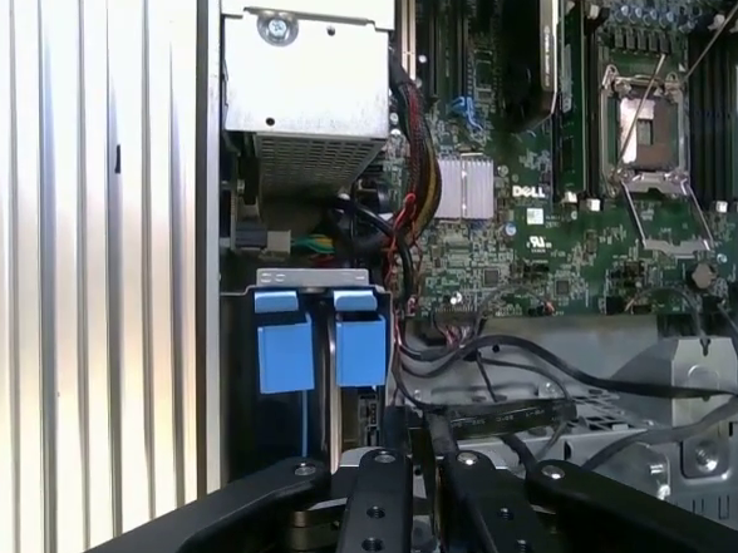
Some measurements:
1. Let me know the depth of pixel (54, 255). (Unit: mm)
317 millimetres
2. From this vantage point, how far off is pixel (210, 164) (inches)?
6.9 inches
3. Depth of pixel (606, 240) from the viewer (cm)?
37.9 centimetres
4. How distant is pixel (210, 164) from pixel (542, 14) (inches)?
9.1 inches
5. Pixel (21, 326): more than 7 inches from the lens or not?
Yes
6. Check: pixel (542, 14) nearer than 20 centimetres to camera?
No
